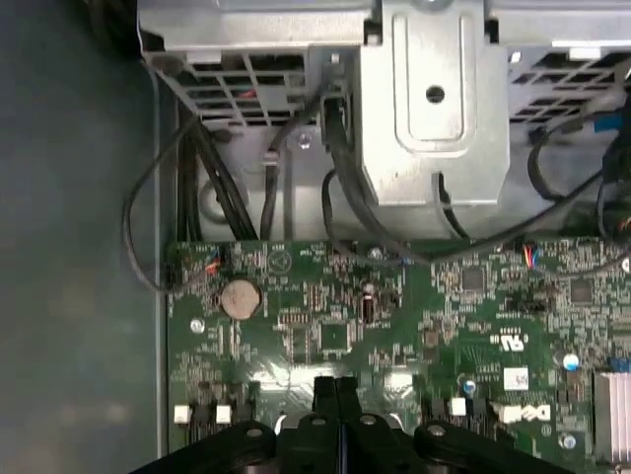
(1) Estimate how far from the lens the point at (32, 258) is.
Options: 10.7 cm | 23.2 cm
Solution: 10.7 cm
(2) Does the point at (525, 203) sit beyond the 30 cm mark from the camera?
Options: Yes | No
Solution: No
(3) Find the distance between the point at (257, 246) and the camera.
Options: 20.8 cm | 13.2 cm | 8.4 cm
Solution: 20.8 cm
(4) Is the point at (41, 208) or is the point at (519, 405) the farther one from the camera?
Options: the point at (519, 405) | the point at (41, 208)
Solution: the point at (519, 405)
